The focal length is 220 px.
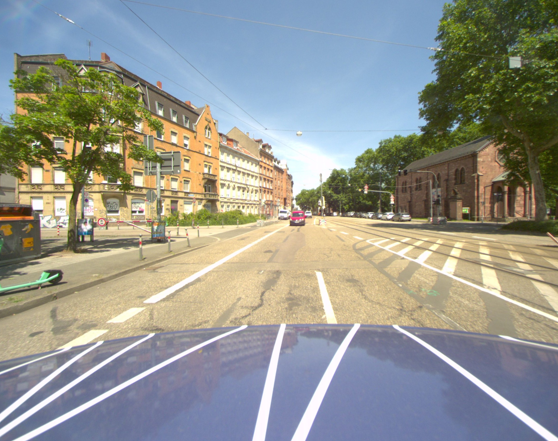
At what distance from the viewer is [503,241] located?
408 inches

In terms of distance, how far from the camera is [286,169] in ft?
237

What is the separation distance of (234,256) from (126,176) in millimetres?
5654

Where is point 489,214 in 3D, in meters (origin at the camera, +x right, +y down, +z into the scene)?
(29.18, -0.80, 29.82)

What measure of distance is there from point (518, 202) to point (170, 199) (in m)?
49.4

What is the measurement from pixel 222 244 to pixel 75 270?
259 inches

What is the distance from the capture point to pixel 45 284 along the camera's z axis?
15.3 ft

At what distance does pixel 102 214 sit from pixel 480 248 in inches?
1280

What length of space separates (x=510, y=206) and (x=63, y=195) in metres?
56.8

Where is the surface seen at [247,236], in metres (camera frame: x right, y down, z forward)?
(-2.31, 1.14, 16.26)

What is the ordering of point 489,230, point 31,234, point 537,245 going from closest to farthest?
point 31,234
point 537,245
point 489,230

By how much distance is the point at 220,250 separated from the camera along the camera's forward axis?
1040 cm

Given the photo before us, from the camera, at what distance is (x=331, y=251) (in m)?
8.51

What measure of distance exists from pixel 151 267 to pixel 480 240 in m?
14.5

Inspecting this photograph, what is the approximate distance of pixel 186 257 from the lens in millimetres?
8987

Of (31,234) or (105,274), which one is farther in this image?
(31,234)

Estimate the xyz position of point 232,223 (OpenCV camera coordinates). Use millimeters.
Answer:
(-5712, 360, 26559)

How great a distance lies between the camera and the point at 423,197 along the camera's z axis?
40.5 meters

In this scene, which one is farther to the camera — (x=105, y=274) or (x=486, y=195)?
(x=486, y=195)

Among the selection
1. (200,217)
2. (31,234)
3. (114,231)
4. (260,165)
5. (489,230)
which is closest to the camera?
(31,234)

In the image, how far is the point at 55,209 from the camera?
983 inches

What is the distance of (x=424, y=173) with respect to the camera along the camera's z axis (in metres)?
39.9

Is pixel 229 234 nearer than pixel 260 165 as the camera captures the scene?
Yes
